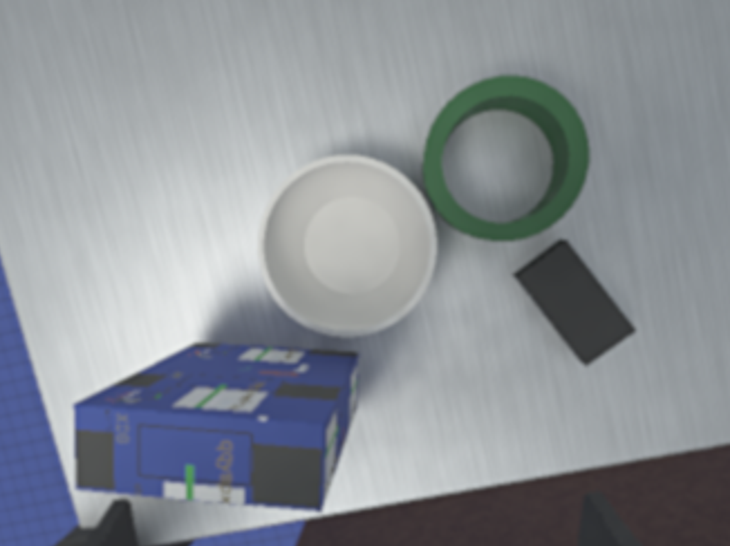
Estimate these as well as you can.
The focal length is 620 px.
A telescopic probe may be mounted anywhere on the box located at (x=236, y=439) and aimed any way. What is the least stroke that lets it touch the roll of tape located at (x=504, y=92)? 111 millimetres
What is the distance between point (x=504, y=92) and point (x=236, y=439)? 256 millimetres
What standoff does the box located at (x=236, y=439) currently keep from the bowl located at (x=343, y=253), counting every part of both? 19 millimetres
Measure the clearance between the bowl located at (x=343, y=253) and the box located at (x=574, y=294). 58 millimetres
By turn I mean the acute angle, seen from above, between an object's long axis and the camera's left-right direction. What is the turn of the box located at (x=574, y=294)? 52 deg
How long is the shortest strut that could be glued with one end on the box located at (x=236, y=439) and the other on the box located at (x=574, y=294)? 122 millimetres
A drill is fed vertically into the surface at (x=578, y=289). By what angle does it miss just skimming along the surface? 90 deg
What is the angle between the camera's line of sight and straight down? 6 deg
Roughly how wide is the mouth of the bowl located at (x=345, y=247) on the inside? 109 millimetres
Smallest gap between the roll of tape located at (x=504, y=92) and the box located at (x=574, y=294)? 16 millimetres
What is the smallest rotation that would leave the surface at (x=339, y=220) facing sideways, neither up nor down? 90 deg
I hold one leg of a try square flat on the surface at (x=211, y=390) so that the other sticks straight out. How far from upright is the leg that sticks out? 90 deg
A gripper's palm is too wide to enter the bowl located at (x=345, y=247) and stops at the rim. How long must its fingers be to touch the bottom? 38 millimetres
